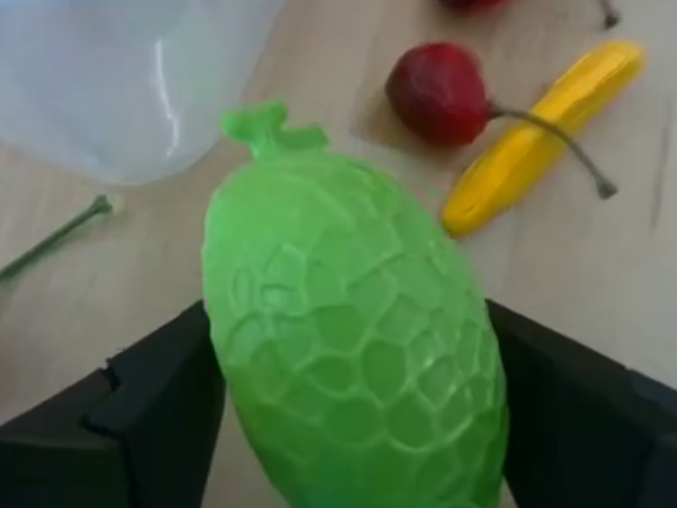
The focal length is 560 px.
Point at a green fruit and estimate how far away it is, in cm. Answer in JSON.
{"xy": [352, 342], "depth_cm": 7.0}
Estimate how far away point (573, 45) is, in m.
0.146
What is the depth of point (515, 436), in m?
0.085
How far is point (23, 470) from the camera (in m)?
0.040
